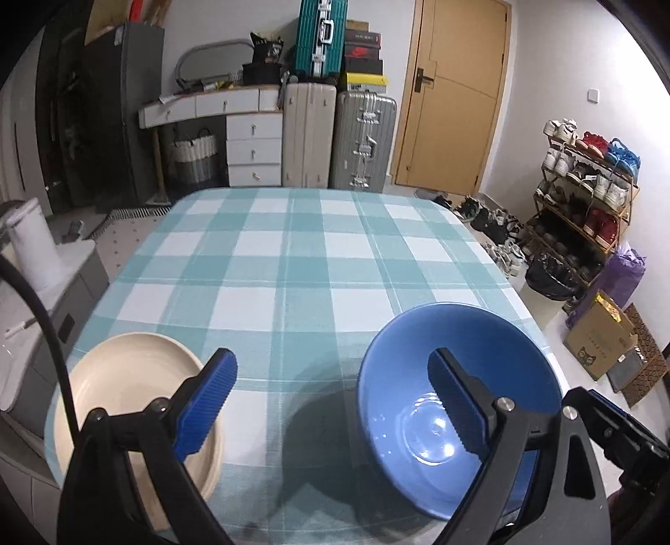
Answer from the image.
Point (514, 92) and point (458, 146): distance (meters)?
Best guess: 0.859 m.

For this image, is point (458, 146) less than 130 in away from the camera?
yes

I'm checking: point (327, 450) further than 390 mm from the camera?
no

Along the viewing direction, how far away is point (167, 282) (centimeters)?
32.1 cm from the camera.

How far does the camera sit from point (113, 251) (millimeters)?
Depth: 1043 mm.

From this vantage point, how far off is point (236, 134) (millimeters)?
1292 mm or so.

